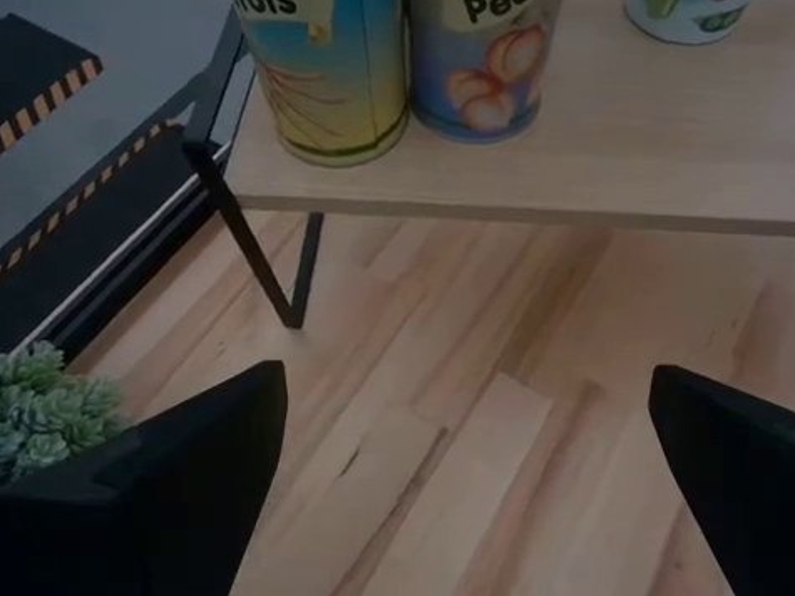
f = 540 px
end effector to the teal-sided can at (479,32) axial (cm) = 13.6
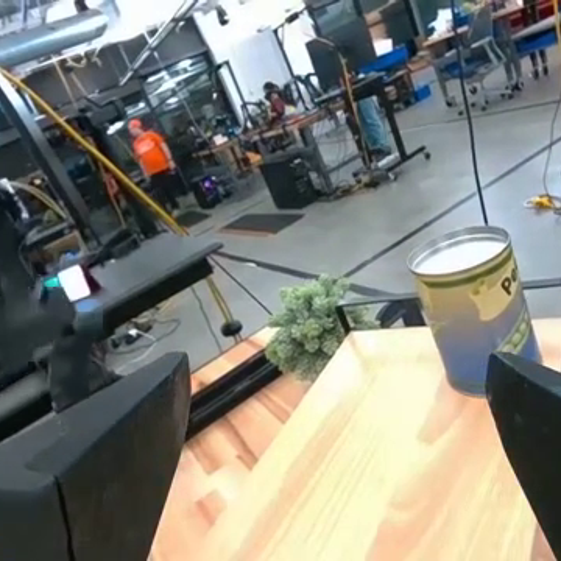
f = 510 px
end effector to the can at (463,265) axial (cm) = 19.7
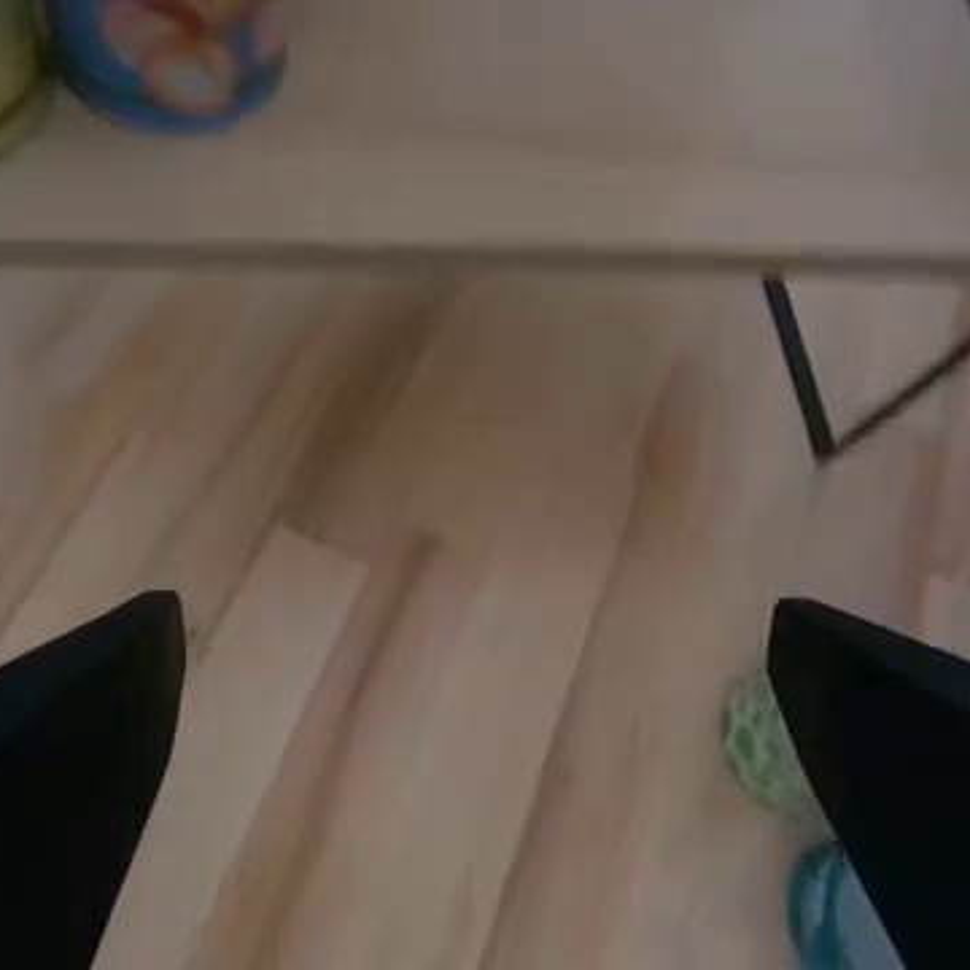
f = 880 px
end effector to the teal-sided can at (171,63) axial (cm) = 14.9
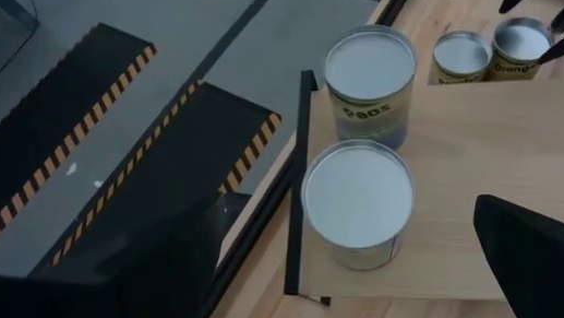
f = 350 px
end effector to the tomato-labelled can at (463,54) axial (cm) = 34.8
